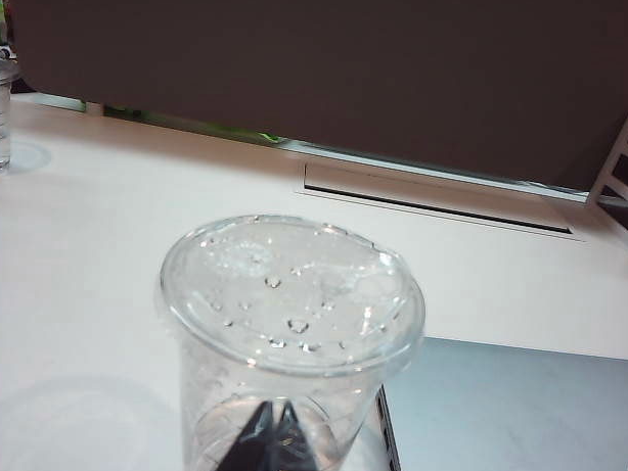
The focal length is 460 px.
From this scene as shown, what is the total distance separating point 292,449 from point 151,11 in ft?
2.144

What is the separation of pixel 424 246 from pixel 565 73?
13.61 inches

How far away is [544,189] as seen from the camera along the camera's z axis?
0.763m

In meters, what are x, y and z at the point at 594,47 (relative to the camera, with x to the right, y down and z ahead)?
(0.377, -0.253, 0.618)

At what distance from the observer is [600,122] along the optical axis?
67.2cm

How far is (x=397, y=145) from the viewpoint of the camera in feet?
2.295

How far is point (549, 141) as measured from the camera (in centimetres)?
68.9

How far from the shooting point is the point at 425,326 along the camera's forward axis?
0.390 metres

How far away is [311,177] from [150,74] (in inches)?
10.53

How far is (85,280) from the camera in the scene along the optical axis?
1.191ft

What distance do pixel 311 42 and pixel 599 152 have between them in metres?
0.460

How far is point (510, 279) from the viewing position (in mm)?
491

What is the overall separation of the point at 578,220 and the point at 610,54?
0.230 metres

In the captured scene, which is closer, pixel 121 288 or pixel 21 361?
pixel 21 361

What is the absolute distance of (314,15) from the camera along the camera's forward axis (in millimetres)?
608

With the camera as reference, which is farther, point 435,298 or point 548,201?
point 548,201

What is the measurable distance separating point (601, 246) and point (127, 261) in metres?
0.580

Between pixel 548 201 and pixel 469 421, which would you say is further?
pixel 548 201

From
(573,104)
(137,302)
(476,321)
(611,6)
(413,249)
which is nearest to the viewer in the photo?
(137,302)

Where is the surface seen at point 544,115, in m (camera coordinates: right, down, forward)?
(0.334, -0.173, 0.670)

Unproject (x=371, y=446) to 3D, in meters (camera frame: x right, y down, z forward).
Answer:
(0.035, 0.127, 0.279)

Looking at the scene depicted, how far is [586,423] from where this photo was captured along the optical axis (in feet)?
0.981

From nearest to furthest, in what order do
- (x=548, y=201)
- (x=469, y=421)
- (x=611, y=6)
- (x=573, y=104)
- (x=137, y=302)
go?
1. (x=469, y=421)
2. (x=137, y=302)
3. (x=611, y=6)
4. (x=573, y=104)
5. (x=548, y=201)
